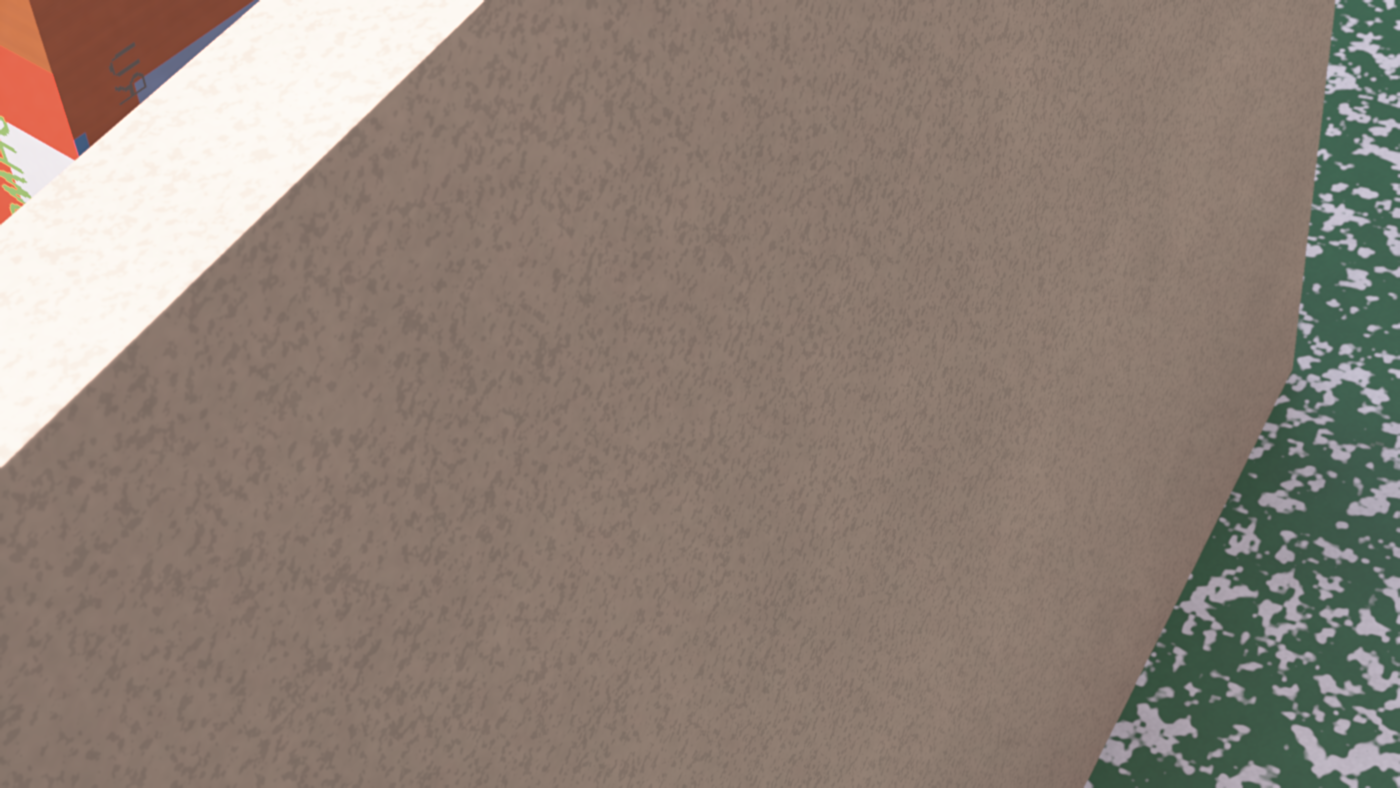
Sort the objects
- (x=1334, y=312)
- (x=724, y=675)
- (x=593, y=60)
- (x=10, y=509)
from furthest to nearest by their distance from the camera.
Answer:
1. (x=1334, y=312)
2. (x=724, y=675)
3. (x=593, y=60)
4. (x=10, y=509)

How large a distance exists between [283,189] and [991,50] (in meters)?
0.104

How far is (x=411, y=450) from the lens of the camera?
0.124 metres

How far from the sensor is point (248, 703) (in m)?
0.117

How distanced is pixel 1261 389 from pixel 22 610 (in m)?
0.304

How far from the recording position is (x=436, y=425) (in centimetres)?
12.6

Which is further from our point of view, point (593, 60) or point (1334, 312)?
point (1334, 312)

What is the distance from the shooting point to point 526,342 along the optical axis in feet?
0.436

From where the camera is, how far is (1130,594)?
31.8 centimetres

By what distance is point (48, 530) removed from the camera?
98 millimetres

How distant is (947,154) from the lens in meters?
0.192

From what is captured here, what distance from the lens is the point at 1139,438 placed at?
294 mm

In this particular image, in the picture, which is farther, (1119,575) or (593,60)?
(1119,575)

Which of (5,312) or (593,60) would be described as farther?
(593,60)

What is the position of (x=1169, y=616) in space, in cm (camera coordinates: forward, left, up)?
(35.1, -8.4, -4.0)

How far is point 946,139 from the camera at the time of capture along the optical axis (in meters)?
0.190

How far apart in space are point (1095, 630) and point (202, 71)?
0.216m

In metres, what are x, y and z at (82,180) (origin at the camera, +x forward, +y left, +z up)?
(0.110, 0.035, 0.012)

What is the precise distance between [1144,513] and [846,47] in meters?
0.165

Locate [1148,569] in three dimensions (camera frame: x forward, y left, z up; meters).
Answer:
(0.325, -0.075, -0.029)

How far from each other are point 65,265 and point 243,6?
73 mm

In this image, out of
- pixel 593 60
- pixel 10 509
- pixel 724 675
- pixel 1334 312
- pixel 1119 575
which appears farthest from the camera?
pixel 1334 312

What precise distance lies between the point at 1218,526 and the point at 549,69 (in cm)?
26.5
